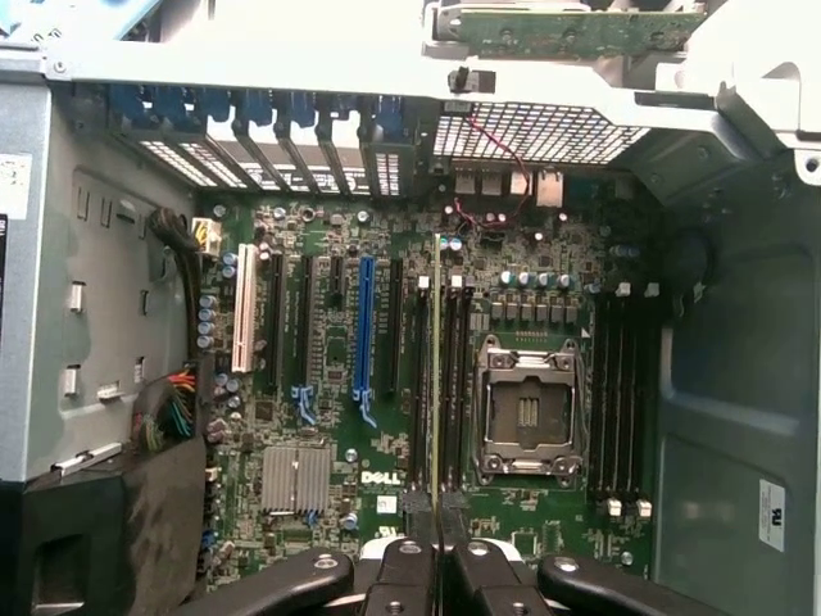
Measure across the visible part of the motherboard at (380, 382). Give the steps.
True span ~ 30.1 cm
Edges: (216, 386), (650, 376)
Span in pixels = sqrt((650 - 216)**2 + (386 - 376)**2) = 434 px
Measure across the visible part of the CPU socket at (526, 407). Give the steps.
True span ~ 8.4 cm
Edges: (526, 350), (528, 473)
Span in pixels = sqrt((528 - 526)**2 + (473 - 350)**2) = 123 px
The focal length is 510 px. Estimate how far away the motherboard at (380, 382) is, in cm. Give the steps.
Distance from the camera = focal length * true span / span in pixels = 510 * 30.1 / 434 = 35.4 cm
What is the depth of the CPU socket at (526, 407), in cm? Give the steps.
Distance from the camera = focal length * true span / span in pixels = 510 * 8.4 / 123 = 34.8 cm
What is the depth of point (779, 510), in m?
0.238
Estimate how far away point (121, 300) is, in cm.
26.7
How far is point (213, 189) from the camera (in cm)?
34.7
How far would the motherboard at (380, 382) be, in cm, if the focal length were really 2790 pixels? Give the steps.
Distance from the camera = focal length * true span / span in pixels = 2790 * 30.1 / 434 = 193.5 cm
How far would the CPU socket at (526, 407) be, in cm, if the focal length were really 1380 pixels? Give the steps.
Distance from the camera = focal length * true span / span in pixels = 1380 * 8.4 / 123 = 94.2 cm
